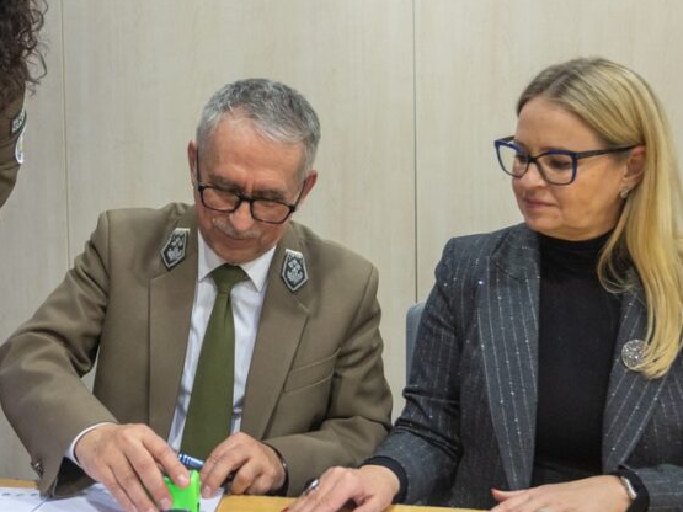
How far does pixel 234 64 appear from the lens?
11.8 feet

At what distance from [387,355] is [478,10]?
1294 millimetres

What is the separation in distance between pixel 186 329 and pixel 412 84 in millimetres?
1884

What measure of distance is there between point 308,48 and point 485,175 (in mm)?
792

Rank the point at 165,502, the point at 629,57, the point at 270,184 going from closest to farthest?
the point at 165,502
the point at 270,184
the point at 629,57

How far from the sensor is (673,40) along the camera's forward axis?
3.43m

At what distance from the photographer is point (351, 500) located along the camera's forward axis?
4.84 feet

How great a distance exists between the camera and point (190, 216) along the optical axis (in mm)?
1980

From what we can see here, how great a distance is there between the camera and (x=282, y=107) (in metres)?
1.79

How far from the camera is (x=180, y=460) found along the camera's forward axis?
1419 mm

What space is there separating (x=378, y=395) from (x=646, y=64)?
202 cm

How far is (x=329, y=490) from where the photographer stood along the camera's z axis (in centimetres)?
144

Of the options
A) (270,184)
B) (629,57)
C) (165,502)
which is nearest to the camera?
(165,502)

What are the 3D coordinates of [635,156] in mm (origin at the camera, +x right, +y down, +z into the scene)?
(538, -183, 1849)

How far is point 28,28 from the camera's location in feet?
6.19

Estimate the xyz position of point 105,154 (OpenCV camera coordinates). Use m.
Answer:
(-0.92, -0.40, 3.68)

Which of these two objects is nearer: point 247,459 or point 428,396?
point 247,459

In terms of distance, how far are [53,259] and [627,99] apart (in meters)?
2.59

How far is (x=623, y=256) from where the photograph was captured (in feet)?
6.19

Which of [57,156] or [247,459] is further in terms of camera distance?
[57,156]

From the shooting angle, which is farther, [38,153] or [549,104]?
[38,153]

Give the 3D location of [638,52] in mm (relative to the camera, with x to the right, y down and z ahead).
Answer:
(1012, -702, 3446)

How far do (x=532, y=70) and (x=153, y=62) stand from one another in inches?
54.9
